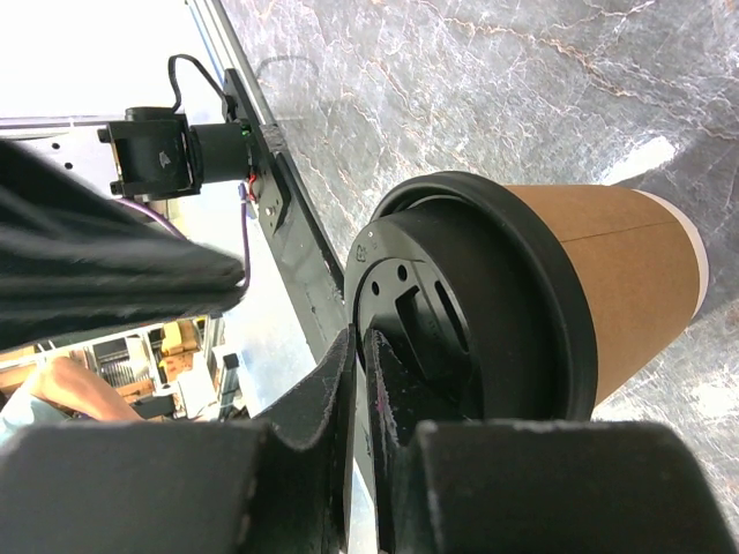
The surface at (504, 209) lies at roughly 4.0 inches from the camera.
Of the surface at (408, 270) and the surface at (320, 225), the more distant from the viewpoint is the surface at (320, 225).
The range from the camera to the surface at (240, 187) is 23.4 inches.
